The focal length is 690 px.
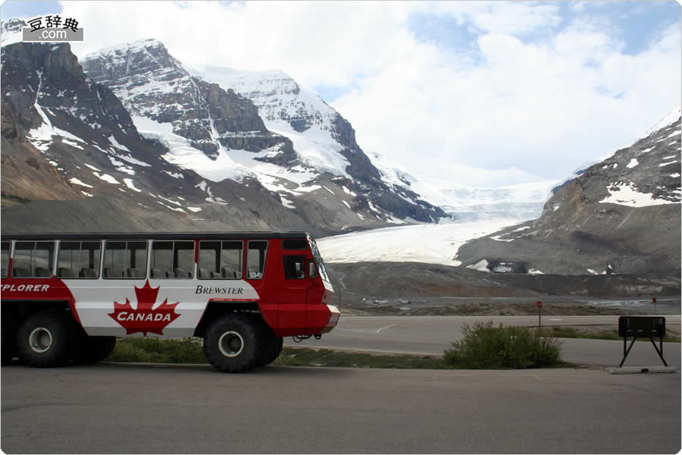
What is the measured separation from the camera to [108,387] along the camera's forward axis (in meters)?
12.5

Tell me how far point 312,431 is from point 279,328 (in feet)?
19.8

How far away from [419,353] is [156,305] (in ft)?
34.5

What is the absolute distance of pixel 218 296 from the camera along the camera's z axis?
1484cm

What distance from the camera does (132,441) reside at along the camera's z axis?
324 inches

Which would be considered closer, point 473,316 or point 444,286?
point 473,316

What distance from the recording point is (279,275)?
14.8m

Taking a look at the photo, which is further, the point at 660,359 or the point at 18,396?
the point at 660,359

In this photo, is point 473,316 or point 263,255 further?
point 473,316

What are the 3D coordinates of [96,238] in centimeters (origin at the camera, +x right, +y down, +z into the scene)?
(-546, 25, 1534)

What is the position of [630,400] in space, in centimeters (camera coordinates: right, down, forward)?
(480, 285, 1136)

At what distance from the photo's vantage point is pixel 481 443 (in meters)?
8.19

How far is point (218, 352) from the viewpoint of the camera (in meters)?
14.7

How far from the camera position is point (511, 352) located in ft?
56.9

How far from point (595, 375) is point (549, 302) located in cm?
5293

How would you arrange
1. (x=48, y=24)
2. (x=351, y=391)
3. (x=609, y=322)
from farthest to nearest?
(x=48, y=24)
(x=609, y=322)
(x=351, y=391)

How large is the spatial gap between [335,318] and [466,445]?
7.66 m

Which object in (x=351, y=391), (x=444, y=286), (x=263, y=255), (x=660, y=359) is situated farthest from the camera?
(x=444, y=286)

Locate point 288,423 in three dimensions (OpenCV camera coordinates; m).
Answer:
(-0.71, 2.64, 9.26)

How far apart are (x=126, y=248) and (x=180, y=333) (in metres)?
2.26

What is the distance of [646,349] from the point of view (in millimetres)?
23656

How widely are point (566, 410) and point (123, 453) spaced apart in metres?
6.38

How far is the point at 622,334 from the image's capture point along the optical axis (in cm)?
1559
